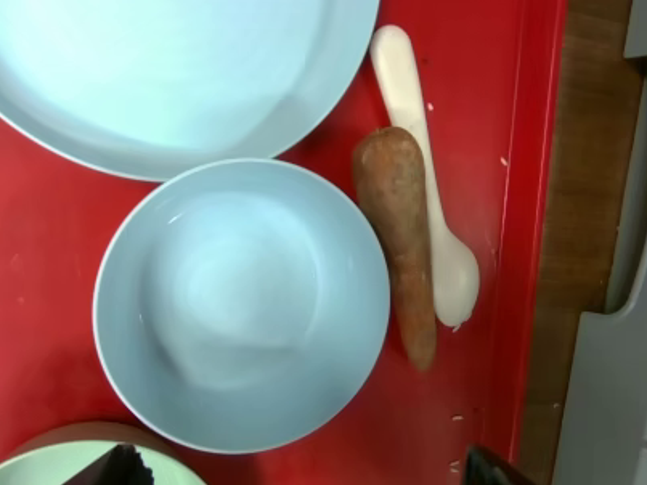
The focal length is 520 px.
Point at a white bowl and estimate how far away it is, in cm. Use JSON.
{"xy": [241, 302], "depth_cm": 25.0}
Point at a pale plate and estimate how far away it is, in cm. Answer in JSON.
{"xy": [137, 77], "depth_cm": 21.9}
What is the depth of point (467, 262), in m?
0.279
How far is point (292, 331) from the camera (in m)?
0.258
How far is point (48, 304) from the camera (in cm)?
22.7
